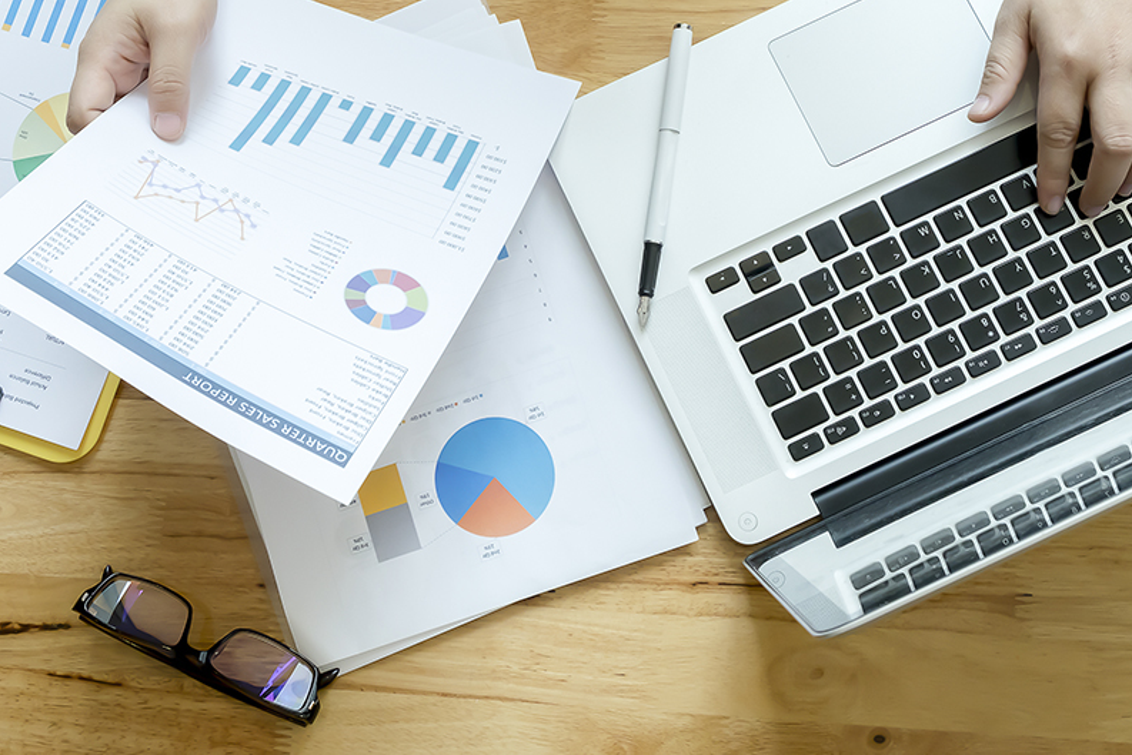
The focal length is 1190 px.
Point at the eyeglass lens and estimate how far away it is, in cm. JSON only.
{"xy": [264, 670], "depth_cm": 60.1}
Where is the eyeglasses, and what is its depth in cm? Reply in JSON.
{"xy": [211, 667], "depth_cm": 59.7}
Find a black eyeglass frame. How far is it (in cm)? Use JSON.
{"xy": [201, 658], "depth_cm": 60.1}
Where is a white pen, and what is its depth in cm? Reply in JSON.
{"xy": [664, 161], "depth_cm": 59.3}
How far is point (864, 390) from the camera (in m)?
0.569
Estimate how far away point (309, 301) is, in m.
0.538
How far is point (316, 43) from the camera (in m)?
0.595
